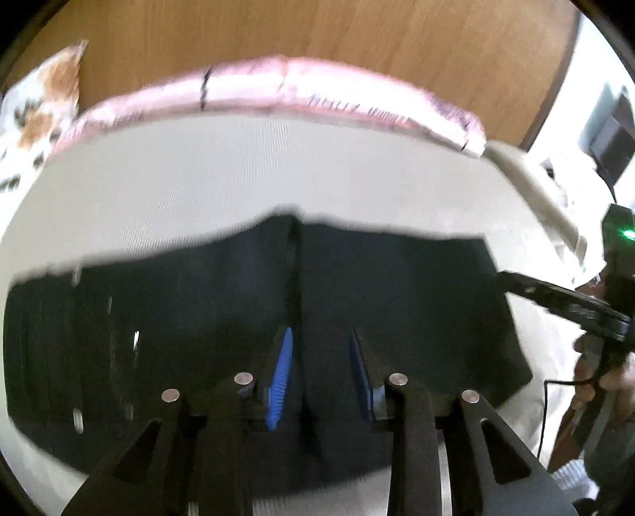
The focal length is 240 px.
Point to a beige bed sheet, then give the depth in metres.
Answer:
(237, 178), 0.264 metres

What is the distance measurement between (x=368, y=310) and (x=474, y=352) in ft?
0.389

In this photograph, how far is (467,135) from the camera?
0.461 metres

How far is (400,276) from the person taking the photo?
0.224 metres

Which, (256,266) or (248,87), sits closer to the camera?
(256,266)

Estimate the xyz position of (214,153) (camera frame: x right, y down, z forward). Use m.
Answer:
(-0.141, -0.155, 0.285)

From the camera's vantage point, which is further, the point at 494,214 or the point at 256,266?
the point at 494,214

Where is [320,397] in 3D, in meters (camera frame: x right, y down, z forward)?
(0.001, 0.089, 0.151)

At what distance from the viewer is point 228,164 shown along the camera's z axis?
276 mm

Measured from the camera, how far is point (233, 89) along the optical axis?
31.8cm

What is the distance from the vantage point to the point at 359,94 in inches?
14.42

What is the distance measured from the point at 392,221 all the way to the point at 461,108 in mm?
603

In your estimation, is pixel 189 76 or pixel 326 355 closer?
pixel 326 355

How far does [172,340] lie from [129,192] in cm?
20.6

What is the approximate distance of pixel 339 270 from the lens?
21.2 centimetres

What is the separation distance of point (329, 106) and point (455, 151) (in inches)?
13.45

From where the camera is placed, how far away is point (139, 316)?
0.149 m

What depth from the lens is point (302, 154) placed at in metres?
0.315
